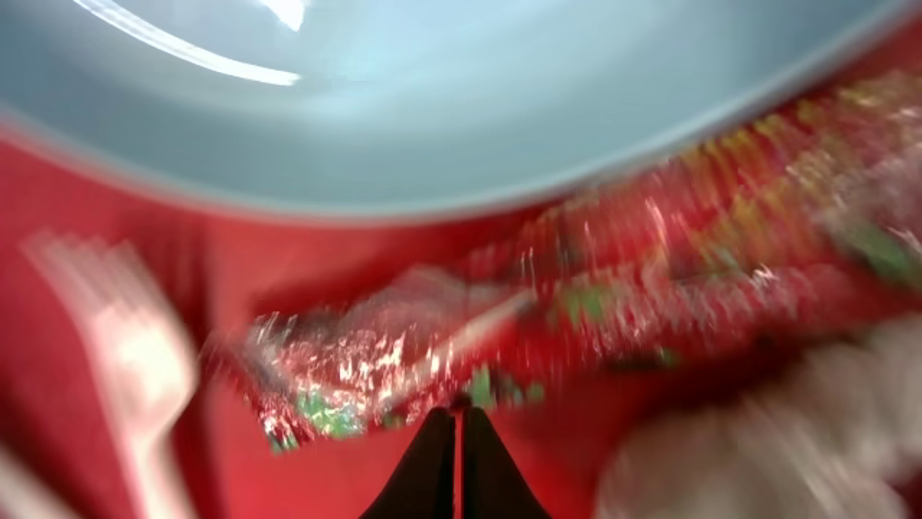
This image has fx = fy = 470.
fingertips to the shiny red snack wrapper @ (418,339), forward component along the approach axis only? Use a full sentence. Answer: The fingertips would draw level with the shiny red snack wrapper @ (418,339) after a forward move of 0.6 cm.
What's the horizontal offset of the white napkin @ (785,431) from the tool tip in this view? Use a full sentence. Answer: The side offset from the fingertips to the white napkin @ (785,431) works out to 6.2 cm right.
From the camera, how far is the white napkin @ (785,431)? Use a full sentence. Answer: In this image, the depth of the white napkin @ (785,431) is roughly 8.6 cm.
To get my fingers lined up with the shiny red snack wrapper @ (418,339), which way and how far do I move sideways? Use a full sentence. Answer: The lateral shift required before the jaws line up with the shiny red snack wrapper @ (418,339) is 0.7 cm left.
